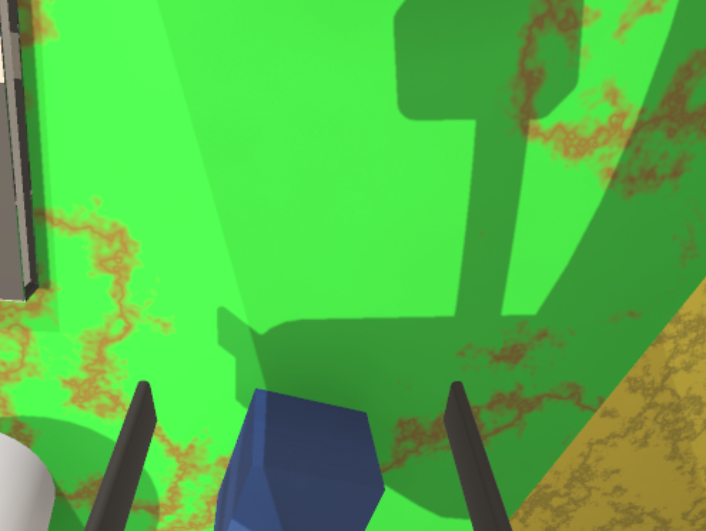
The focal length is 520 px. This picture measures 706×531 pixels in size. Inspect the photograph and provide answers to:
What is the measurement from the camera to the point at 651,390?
135.5 cm

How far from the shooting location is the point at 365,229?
166 mm

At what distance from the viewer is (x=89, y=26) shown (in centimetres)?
13.0

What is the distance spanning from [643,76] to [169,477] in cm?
21.0

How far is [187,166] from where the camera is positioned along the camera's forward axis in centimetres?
14.9

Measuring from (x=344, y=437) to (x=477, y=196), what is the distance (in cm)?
9.1

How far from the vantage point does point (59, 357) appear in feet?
0.556

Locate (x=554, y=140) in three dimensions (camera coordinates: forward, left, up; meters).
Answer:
(0.162, -0.061, 0.038)

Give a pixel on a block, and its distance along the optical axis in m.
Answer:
(294, 494), 0.161 m

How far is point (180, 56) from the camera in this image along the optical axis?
0.136m

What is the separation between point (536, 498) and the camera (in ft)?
4.815

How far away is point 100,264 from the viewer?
158 mm

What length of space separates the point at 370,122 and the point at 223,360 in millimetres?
94

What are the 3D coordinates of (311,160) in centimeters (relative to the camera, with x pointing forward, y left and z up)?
(15.4, 1.3, 3.1)
